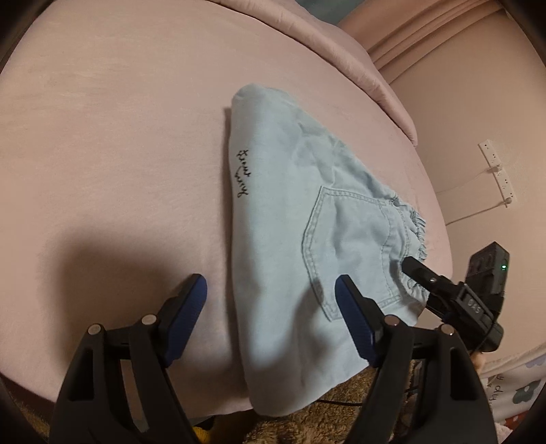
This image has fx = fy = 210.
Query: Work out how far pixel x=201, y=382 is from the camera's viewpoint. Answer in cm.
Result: 8.1 centimeters
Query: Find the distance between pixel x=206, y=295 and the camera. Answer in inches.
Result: 3.9 inches
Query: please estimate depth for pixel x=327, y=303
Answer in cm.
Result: 12.7 centimeters
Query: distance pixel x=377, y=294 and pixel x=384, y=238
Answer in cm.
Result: 5.7 centimeters
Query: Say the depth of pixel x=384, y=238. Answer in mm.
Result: 190 millimeters
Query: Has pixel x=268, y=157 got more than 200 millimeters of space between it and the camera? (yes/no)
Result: no
